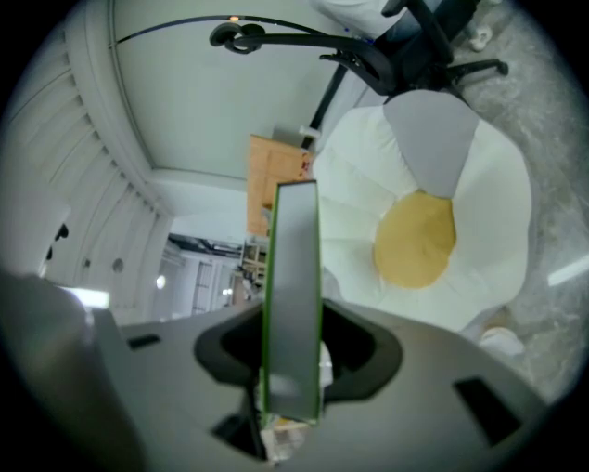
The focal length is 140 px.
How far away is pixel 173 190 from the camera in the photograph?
1.617 metres

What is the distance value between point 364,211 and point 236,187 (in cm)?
164.5

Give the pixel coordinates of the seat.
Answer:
(443, 230)

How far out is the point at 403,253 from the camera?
45.3 cm

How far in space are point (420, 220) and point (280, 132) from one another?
4.562 feet

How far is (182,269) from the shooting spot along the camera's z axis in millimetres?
5565

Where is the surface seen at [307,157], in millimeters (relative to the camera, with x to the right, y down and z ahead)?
(107, -661, 1077)

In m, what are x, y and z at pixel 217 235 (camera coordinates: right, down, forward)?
(-1.770, -0.003, 2.992)

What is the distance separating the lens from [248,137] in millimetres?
1242

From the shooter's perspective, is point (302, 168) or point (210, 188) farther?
point (210, 188)

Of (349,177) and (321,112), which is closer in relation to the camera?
(349,177)

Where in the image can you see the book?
(292, 304)

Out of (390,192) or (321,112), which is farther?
(321,112)

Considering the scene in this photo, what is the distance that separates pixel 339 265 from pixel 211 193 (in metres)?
1.894

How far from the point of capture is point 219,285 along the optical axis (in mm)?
5960

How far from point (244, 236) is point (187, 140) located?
2084 millimetres

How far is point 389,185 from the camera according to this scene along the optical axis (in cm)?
47.0

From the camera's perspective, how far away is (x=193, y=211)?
2.115 meters

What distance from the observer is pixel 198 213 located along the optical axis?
216.5 cm
